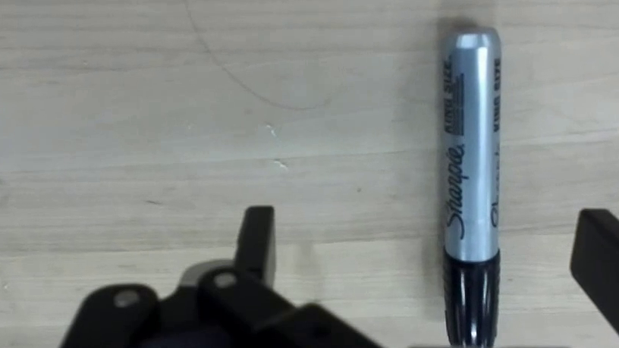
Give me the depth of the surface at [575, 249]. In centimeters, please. ~15.9 cm
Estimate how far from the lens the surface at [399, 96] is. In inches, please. ~8.7 in
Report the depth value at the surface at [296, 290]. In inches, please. ~10.4 in
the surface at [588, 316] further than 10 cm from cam yes
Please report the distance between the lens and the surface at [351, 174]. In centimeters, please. ~23.6 cm
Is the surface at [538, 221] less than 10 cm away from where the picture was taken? no
